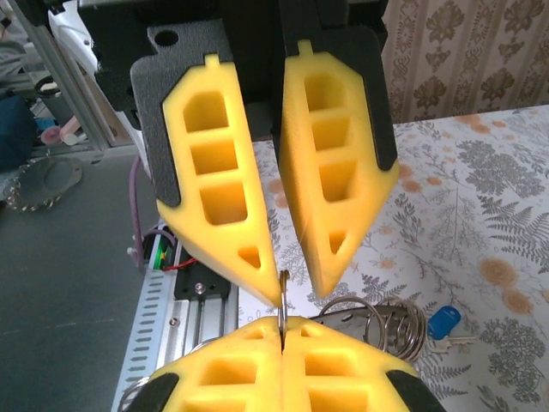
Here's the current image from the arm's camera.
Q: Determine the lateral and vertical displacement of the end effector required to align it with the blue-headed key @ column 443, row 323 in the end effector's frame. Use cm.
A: Right by 18.3 centimetres; down by 19.8 centimetres.
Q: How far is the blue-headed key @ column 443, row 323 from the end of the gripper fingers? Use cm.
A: 33.7 centimetres.
